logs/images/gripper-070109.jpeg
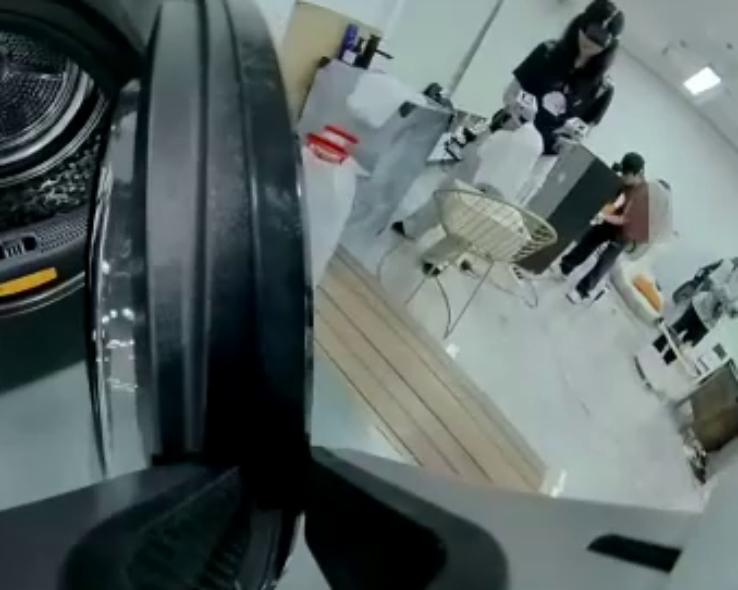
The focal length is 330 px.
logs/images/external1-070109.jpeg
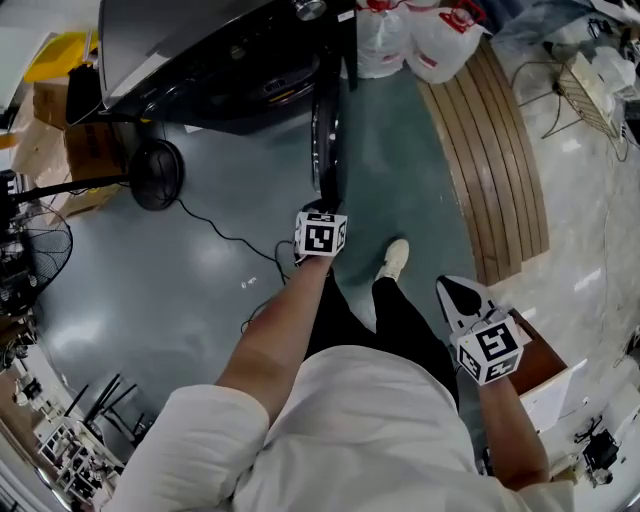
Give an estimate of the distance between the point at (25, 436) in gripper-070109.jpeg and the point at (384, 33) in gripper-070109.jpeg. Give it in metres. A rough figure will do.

2.10

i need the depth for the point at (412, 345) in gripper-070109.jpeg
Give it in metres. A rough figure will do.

1.29

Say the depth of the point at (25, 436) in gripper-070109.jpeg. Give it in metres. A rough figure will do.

0.37

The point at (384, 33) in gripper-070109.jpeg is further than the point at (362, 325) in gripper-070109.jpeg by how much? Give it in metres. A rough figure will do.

0.28

